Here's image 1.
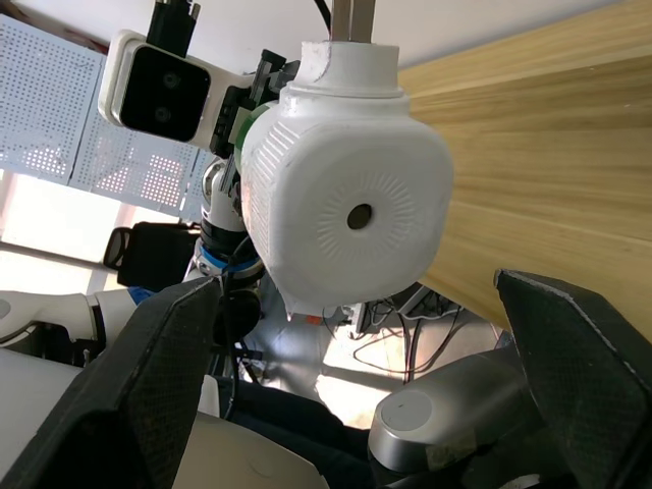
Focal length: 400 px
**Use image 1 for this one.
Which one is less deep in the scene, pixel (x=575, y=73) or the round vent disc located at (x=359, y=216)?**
round vent disc located at (x=359, y=216)

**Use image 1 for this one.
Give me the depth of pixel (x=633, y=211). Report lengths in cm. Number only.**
28.8

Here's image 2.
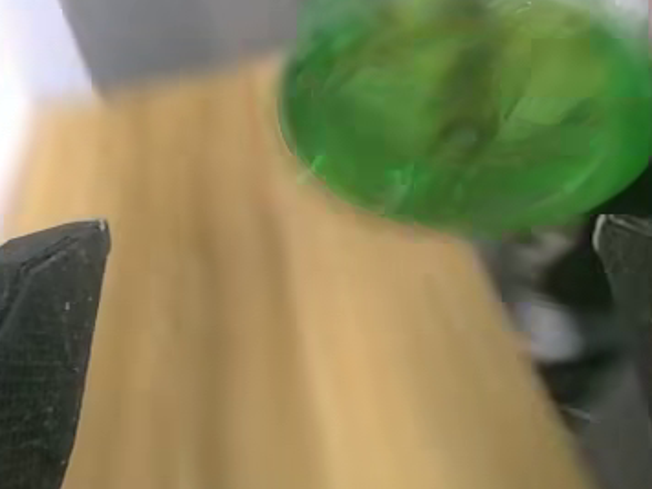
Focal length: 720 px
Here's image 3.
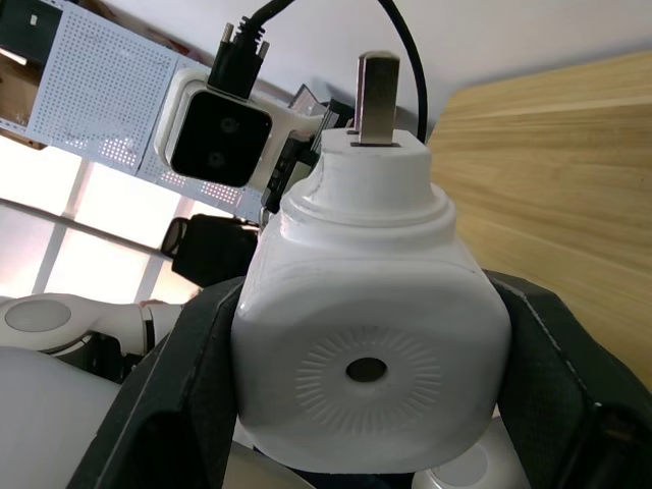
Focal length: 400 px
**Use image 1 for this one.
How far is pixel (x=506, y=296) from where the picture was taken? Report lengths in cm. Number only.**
9.9

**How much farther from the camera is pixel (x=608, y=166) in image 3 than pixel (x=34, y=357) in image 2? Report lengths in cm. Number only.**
29.1

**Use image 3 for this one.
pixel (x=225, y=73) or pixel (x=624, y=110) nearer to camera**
pixel (x=225, y=73)

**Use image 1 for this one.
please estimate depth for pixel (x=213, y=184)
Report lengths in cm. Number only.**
31.9

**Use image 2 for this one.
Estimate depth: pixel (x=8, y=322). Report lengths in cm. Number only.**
6.9

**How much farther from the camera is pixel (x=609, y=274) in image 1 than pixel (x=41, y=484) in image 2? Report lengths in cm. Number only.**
21.3

